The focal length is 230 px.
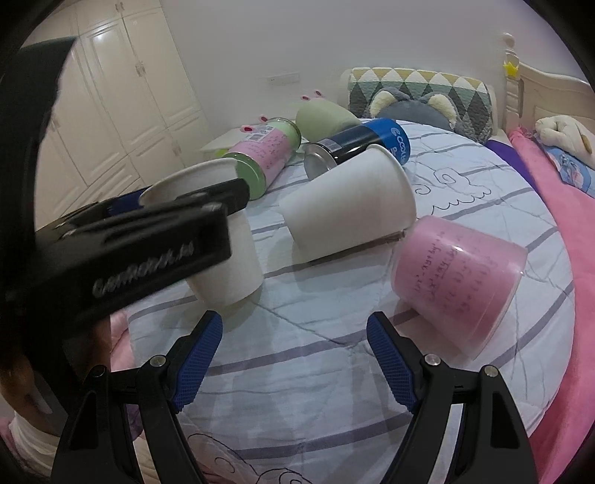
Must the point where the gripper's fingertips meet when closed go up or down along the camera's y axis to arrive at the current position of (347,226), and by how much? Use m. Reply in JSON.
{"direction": "up", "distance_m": 0.055}

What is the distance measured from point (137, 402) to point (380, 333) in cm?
10.7

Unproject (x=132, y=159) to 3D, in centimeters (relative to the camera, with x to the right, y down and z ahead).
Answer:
(-124.9, -73.8, 133.6)

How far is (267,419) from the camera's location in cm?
10.6

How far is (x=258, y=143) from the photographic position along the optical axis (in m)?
0.244

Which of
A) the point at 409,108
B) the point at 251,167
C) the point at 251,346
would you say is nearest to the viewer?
the point at 251,346

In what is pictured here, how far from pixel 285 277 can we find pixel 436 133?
1.174 feet

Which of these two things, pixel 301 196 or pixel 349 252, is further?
pixel 349 252

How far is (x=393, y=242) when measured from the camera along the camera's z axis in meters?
0.174

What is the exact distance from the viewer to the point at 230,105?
1470mm

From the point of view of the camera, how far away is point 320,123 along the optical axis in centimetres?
27.6

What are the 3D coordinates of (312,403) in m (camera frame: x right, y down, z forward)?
(0.010, 0.082, 0.108)

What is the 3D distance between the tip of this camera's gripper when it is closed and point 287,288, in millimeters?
42

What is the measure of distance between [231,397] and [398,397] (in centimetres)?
9.9

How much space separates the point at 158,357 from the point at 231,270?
2.92 inches

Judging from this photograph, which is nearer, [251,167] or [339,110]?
[251,167]

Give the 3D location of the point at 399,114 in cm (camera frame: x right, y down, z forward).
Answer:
(39.4, -52.6, 68.1)

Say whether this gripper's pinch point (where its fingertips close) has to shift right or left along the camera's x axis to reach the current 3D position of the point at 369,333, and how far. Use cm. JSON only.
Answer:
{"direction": "right", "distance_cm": 3.8}

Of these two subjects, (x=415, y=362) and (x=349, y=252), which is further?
(x=349, y=252)

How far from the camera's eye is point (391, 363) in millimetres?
82

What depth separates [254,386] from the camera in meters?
0.122

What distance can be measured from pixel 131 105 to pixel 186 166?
0.773 meters

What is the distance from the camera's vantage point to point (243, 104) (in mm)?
1414

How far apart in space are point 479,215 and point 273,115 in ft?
5.126

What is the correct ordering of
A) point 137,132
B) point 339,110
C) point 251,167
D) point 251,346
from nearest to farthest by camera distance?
point 251,346 < point 251,167 < point 339,110 < point 137,132

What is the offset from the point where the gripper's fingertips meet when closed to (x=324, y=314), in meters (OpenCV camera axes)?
(0.019, 0.003, 0.018)

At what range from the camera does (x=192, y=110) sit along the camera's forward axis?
5.157 ft
